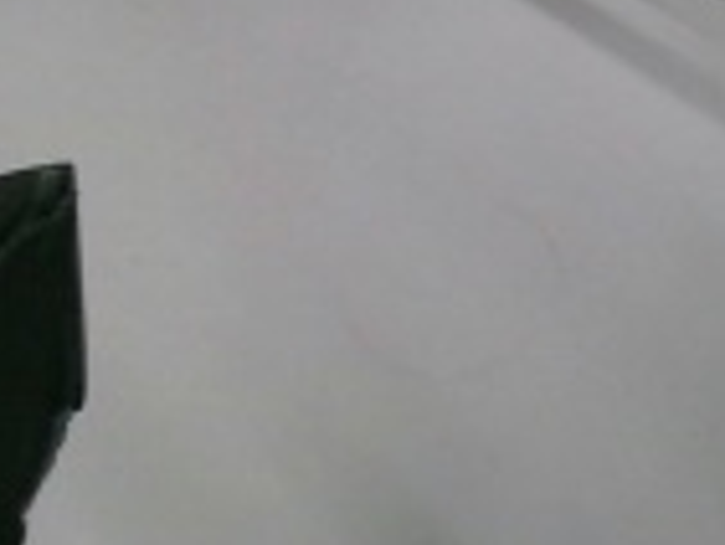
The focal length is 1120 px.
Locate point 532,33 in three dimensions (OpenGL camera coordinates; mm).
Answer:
(36, 51, -232)

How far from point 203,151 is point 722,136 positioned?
0.102 m

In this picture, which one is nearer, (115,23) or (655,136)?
(655,136)

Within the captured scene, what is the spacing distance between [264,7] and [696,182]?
0.345 ft

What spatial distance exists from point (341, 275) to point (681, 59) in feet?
0.270

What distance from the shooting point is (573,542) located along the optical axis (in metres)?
0.169

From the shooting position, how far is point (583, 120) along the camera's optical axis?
8.48 inches

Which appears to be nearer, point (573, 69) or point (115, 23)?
point (573, 69)

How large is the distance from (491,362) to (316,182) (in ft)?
0.174

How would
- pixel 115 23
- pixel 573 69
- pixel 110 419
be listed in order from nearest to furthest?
pixel 110 419 < pixel 573 69 < pixel 115 23

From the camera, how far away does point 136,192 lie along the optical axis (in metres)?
0.224

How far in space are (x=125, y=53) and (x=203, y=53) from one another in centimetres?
1.8

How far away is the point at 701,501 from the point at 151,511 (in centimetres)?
8.5

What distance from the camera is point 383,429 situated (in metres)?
0.185

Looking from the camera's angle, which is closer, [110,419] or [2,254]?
[2,254]

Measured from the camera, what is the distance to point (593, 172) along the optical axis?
20.8 cm

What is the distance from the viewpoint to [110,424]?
19.4 centimetres

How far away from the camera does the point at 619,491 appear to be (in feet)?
0.567

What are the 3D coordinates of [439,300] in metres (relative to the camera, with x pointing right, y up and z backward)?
(0.014, -0.005, -0.197)

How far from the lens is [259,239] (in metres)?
0.212

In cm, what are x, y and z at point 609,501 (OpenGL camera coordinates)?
(3.7, -3.4, -17.2)

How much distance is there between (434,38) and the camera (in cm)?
23.5

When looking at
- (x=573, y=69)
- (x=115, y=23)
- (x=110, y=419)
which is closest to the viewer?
(x=110, y=419)
